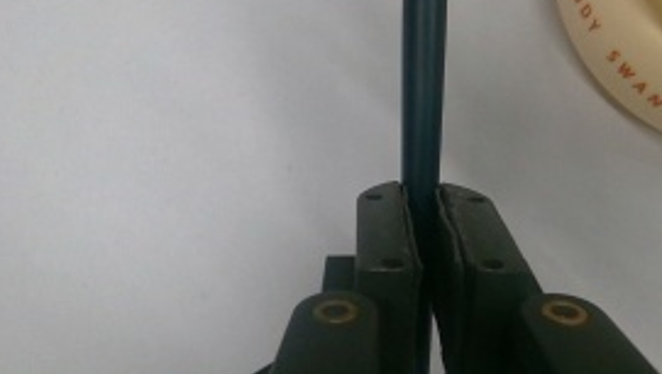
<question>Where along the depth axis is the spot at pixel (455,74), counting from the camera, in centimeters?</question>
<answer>14.5 centimeters</answer>
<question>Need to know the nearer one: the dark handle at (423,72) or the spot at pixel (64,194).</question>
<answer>the dark handle at (423,72)</answer>
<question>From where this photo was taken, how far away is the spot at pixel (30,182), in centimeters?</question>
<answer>14.2 centimeters</answer>
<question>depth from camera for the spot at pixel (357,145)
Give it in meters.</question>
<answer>0.142 meters</answer>
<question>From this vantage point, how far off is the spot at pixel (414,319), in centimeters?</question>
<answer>7.3 centimeters</answer>
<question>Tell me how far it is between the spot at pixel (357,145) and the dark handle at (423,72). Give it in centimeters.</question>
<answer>5.9 centimeters</answer>
